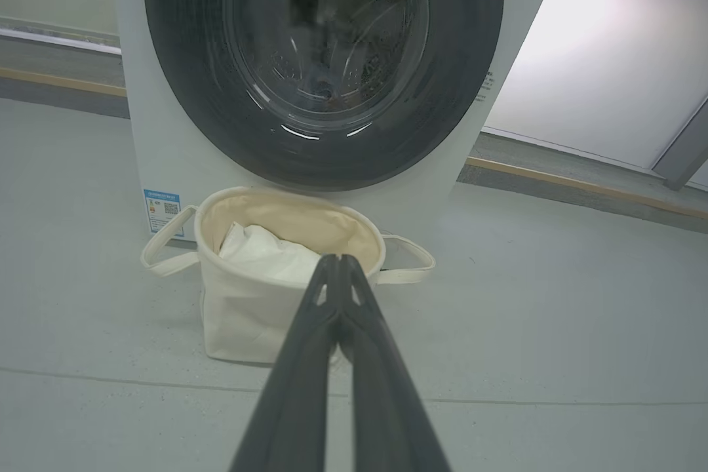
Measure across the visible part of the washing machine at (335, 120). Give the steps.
Physical size ≈ 59.3 cm
Opposite edges: (131, 120), (484, 120)
Apparent size = 484 - 131 = 353 px
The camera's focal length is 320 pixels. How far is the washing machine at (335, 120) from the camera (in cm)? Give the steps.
Distance from the camera = focal length * physical size / apparent size = 320 * 59.3 / 353 = 53.8 cm
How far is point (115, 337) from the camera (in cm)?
52.6
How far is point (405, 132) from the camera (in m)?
0.521
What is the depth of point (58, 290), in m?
0.571
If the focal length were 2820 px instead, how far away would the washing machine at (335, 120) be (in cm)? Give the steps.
Distance from the camera = focal length * physical size / apparent size = 2820 * 59.3 / 353 = 473.7 cm
